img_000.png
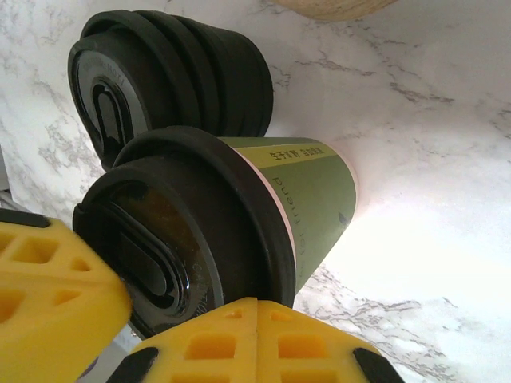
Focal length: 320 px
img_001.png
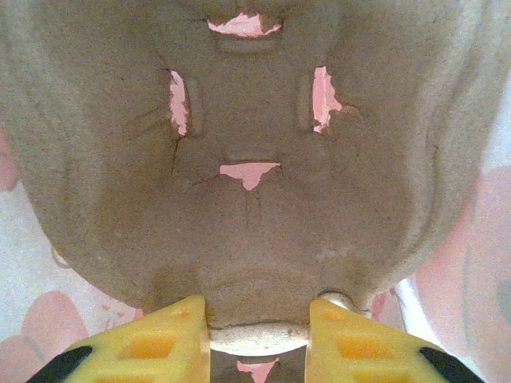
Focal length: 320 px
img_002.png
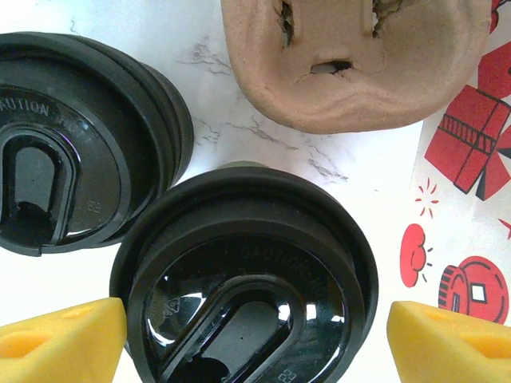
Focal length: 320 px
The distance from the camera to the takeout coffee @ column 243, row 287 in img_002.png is 3.5in.
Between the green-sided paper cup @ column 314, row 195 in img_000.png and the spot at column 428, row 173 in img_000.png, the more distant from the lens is the spot at column 428, row 173 in img_000.png.
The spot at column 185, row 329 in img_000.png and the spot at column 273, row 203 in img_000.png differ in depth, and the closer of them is the spot at column 185, row 329 in img_000.png.
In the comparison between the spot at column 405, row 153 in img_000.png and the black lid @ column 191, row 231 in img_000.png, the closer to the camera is the black lid @ column 191, row 231 in img_000.png.
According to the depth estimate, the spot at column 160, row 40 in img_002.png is 7.1in from the camera.
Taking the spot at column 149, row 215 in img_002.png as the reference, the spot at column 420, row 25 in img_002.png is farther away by 1.7in.
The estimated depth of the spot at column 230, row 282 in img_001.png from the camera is 3.3in.
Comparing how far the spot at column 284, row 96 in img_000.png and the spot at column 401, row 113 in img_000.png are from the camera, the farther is the spot at column 284, row 96 in img_000.png.
